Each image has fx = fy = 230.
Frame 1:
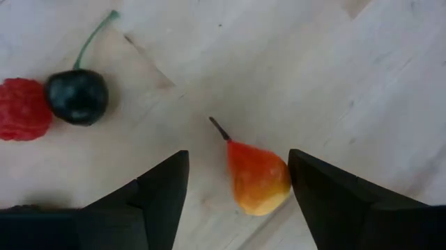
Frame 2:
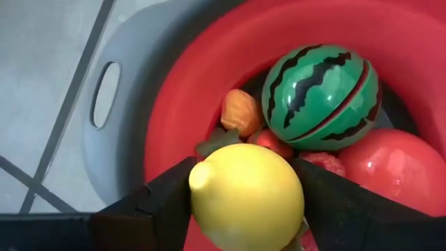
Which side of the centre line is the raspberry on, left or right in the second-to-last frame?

Left

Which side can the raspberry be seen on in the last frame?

Right

